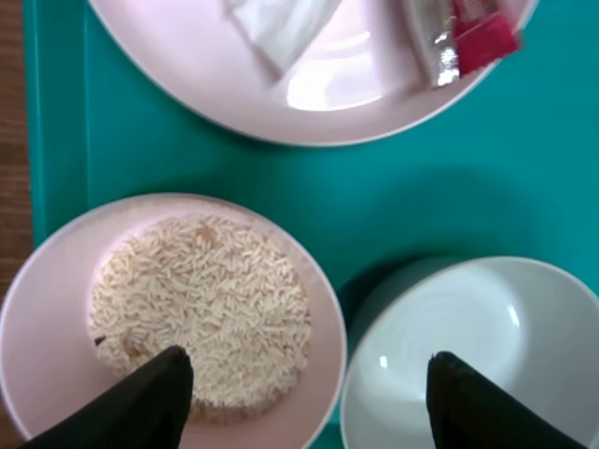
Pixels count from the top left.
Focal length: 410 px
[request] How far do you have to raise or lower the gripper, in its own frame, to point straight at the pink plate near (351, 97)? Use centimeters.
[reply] I'd say 4 centimetres up.
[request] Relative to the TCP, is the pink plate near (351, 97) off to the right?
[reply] yes
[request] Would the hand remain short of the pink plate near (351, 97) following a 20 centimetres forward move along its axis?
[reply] no
